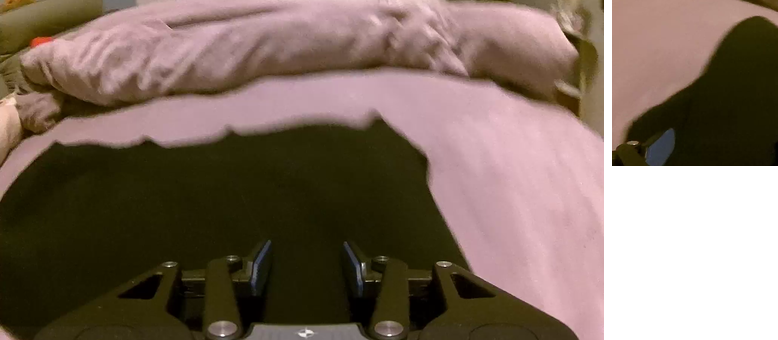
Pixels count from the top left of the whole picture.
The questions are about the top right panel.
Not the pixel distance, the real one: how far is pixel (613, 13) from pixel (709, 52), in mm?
roughly 186 mm
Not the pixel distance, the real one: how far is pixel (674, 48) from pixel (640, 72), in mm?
roughly 74 mm
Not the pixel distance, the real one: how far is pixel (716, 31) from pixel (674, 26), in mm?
roughly 71 mm
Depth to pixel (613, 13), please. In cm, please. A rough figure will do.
roughly 35 cm
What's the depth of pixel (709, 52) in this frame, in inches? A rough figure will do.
roughly 12 in
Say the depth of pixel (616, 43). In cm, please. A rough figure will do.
roughly 29 cm
